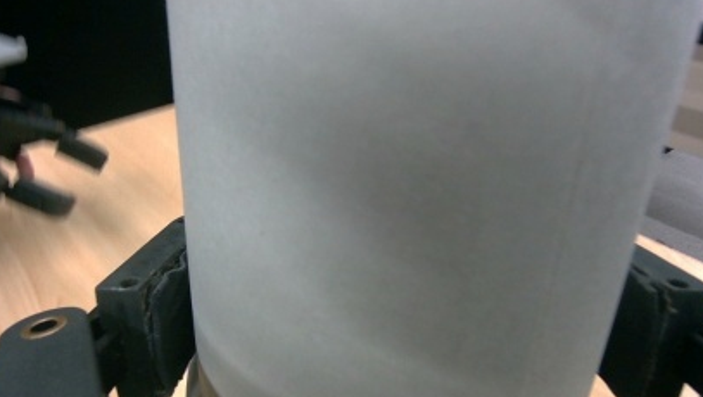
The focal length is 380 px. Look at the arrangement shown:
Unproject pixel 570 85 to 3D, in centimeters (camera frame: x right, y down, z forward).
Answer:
(2.4, -1.3, 4.2)

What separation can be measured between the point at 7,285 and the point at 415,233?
1.282 feet

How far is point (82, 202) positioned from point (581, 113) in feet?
1.51

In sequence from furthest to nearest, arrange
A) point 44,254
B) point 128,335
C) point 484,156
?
point 44,254 > point 128,335 > point 484,156

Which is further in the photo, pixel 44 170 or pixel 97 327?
pixel 44 170

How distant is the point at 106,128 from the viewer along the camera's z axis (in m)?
0.50

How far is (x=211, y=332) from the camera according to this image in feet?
0.21

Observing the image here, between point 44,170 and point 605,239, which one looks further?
point 44,170

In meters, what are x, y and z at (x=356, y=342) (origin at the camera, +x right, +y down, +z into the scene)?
(0.001, 0.021, 0.053)

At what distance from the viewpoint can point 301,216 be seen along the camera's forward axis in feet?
0.16

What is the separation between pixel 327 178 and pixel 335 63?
0.045 feet

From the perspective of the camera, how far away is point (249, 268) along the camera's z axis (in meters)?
0.06

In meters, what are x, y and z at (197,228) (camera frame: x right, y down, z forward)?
(-0.025, 0.005, 0.060)

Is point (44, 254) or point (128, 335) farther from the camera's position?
point (44, 254)

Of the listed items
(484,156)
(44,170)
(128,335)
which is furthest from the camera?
(44,170)

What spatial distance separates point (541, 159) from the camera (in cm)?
4.4

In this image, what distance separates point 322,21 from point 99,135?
0.56m

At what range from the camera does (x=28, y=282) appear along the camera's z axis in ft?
1.00

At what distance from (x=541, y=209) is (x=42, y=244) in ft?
1.40

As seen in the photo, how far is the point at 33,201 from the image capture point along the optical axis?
27.5cm

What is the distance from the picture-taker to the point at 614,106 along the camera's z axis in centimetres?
4.4

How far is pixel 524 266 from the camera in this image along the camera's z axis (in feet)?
0.16

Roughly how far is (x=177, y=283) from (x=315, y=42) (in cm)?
5.2
